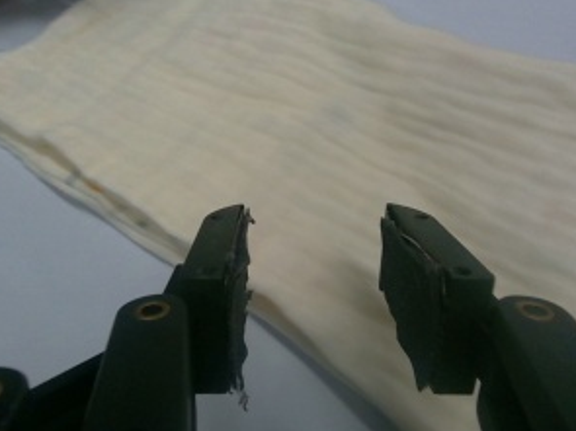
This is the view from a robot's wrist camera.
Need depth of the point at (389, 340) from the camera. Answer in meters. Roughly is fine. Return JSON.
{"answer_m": 0.11}
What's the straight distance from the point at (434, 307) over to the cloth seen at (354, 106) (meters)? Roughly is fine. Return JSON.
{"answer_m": 0.12}
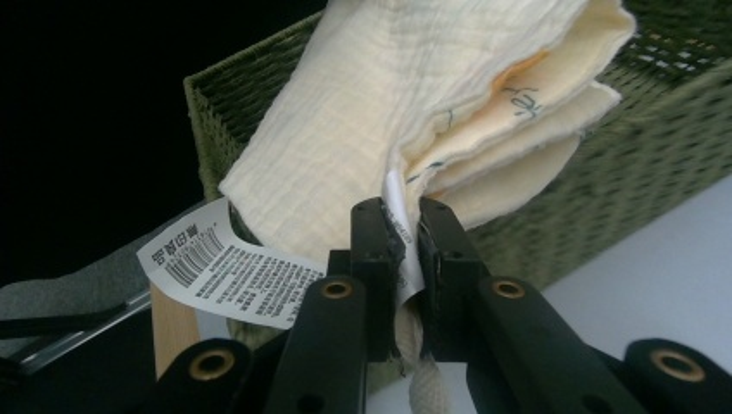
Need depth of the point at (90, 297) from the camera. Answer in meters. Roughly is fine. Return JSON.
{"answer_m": 1.24}
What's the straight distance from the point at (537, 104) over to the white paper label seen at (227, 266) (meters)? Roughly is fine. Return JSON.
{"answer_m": 0.12}
